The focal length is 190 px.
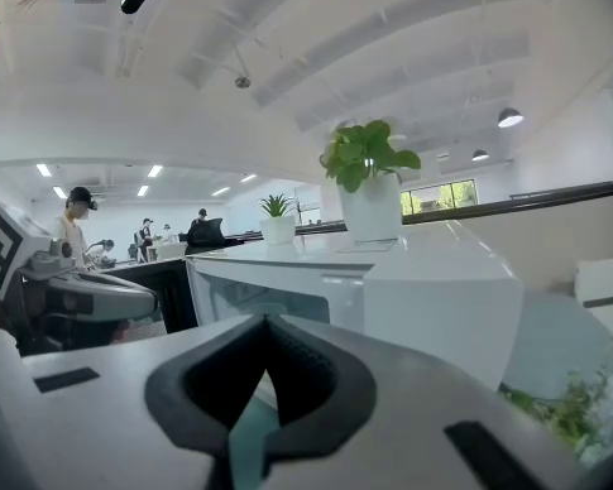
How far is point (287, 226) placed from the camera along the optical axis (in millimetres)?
323

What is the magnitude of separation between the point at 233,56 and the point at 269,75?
759mm

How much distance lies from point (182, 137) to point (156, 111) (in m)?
0.55

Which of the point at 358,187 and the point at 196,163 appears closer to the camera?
the point at 358,187

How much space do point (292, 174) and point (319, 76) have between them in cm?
215.3

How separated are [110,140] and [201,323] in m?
2.78

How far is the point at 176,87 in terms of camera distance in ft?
6.12

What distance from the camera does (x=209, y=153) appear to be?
100.58 inches

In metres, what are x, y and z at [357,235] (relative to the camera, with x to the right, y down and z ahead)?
(0.057, -0.010, 0.214)

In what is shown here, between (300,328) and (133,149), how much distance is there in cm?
295.0

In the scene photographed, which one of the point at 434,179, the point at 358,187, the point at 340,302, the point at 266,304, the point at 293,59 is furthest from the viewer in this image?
the point at 434,179

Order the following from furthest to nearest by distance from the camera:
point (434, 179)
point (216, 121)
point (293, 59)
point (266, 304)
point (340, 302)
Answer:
point (434, 179) → point (216, 121) → point (293, 59) → point (266, 304) → point (340, 302)

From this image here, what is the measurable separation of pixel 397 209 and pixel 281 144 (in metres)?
4.21

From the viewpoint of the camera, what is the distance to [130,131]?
1538mm

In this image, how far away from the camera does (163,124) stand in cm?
187.8

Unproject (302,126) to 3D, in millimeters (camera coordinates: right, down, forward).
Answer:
(-9, -2667, 3840)

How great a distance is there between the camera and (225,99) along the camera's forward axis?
2.56 meters

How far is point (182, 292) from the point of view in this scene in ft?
1.02

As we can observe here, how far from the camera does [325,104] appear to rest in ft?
10.64

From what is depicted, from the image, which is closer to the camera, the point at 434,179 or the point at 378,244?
the point at 378,244

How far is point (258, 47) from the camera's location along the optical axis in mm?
1709

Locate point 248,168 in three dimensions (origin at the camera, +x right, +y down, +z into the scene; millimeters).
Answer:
(-1048, -1412, 3198)

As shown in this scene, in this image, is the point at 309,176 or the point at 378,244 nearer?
the point at 378,244
